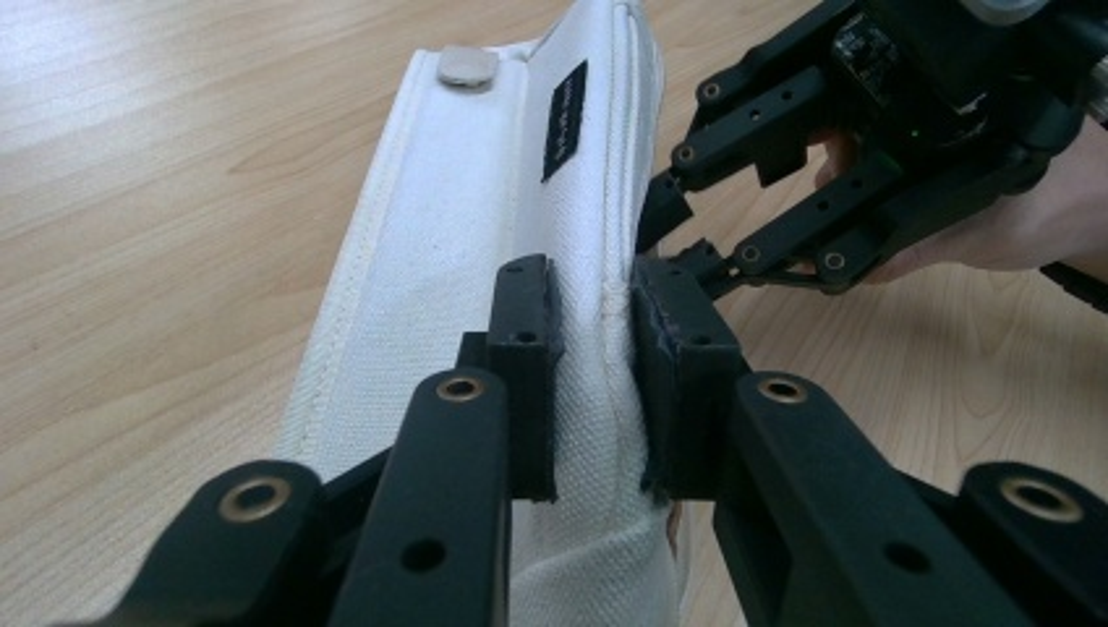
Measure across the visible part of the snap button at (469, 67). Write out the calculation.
Physical span ≈ 2.5 cm
Opposite edges: (437, 67), (495, 67)
Span in pixels = 495 - 437 = 58 px
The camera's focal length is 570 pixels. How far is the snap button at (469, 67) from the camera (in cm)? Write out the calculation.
Distance = focal length × physical span / span in pixels = 570 × 2.5 / 58 = 24.6 cm
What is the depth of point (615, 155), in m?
0.141
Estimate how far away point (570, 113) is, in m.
0.162
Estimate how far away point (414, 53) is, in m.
0.260
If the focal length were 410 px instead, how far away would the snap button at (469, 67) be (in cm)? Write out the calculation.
Distance = focal length × physical span / span in pixels = 410 × 2.5 / 58 = 17.7 cm
